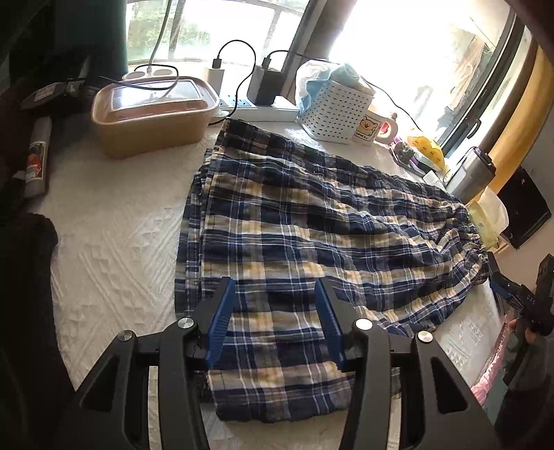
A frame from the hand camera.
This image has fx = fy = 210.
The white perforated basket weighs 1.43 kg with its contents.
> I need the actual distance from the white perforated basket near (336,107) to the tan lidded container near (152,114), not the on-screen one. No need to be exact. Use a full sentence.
The straight-line distance between the white perforated basket near (336,107) and the tan lidded container near (152,114) is 28 cm.
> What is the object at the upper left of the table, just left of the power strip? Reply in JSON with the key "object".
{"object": "tan lidded container"}
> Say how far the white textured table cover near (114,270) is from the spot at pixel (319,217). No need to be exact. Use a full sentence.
From the white textured table cover near (114,270) to the spot at pixel (319,217) it is 20 cm.
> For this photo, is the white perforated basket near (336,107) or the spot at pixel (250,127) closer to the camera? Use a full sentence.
Measured from the camera, the closer of the white perforated basket near (336,107) and the spot at pixel (250,127) is the spot at pixel (250,127).
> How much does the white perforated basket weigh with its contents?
1.43 kg
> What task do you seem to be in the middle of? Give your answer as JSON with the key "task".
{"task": "folding or spreading out a plaid garment on a table"}
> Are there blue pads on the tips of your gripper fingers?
Yes, blue pads.
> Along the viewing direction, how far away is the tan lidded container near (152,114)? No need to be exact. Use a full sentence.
The z-distance from the camera to the tan lidded container near (152,114) is 18 cm.
